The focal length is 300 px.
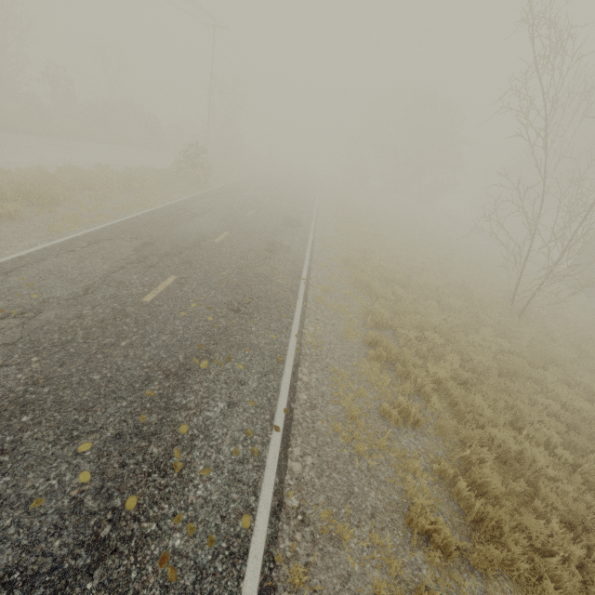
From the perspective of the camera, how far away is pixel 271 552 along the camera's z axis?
3609 mm

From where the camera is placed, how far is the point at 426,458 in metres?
5.54

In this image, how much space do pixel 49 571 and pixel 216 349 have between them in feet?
12.5

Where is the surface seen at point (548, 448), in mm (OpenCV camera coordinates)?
(5792, 3479, 6852)

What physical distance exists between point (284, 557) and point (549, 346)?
13.5 m

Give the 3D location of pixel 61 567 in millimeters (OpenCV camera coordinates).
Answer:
(-2310, 2647, 2916)

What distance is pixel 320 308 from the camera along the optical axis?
31.6 ft

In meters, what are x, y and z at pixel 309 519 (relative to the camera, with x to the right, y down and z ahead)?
(0.16, 3.06, 4.11)

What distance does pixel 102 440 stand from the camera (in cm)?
404

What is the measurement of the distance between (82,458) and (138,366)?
5.61ft

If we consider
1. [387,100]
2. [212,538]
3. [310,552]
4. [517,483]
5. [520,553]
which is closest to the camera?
[212,538]

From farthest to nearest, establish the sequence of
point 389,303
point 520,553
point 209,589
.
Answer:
point 389,303
point 520,553
point 209,589

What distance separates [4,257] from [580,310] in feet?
86.5

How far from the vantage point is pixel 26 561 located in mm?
2881

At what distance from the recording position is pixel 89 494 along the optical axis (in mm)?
3484

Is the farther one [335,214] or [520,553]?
[335,214]

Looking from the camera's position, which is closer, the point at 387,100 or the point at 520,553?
the point at 520,553

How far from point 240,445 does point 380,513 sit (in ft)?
7.63

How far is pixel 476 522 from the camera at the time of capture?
15.5ft

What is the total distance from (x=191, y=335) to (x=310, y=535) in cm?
419

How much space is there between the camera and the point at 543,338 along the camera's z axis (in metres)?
12.1
